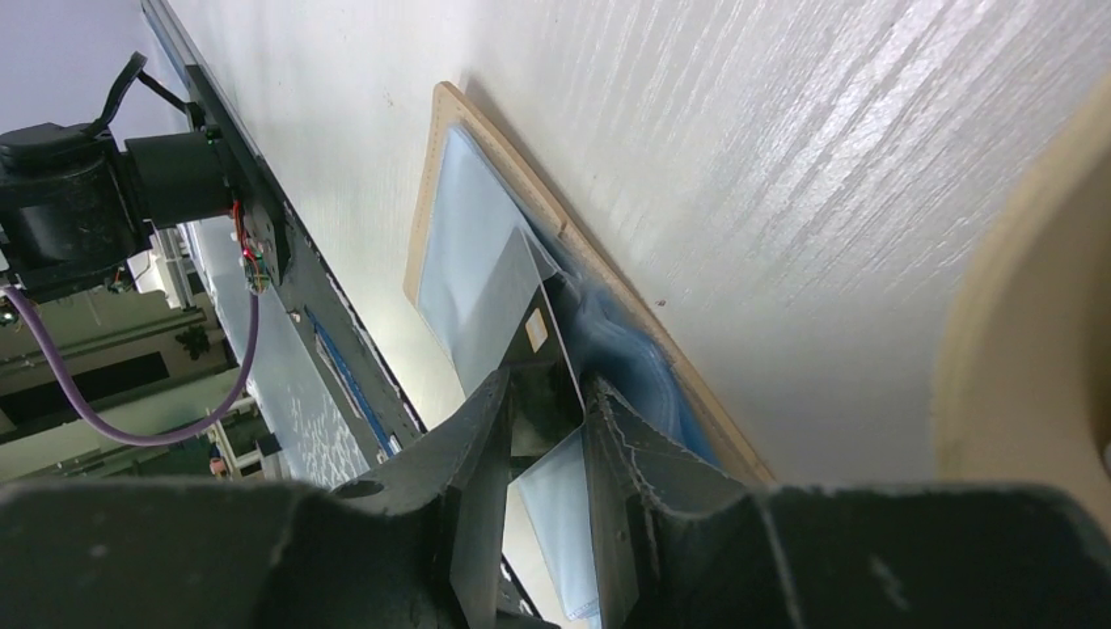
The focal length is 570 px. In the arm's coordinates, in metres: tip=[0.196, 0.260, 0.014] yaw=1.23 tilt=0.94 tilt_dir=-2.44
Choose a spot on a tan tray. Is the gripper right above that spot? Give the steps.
Tan tray: at (452, 110)
Where the gripper would land: (546, 380)
Error right in the image ≈ -0.054 m
Error up in the image ≈ 0.063 m
Image right, in the arm's axes = (cos(yaw), sin(yaw)) = (cos(1.23), sin(1.23)) = (0.334, 0.942)
Image up, in the arm's axes = (-sin(yaw), cos(yaw)) = (-0.942, 0.334)
Move = error right × image right + error up × image up = -0.054 × (0.334, 0.942) + 0.063 × (-0.942, 0.334) = (-0.077, -0.030) m
Goal = tip + move = (0.196, 0.260) + (-0.077, -0.030) = (0.119, 0.230) m
Length of the move = √((-0.077)² + (-0.030)²) = 0.083 m
Lined up (within 0.02 m)? 0.083 ≥ 0.02, so no
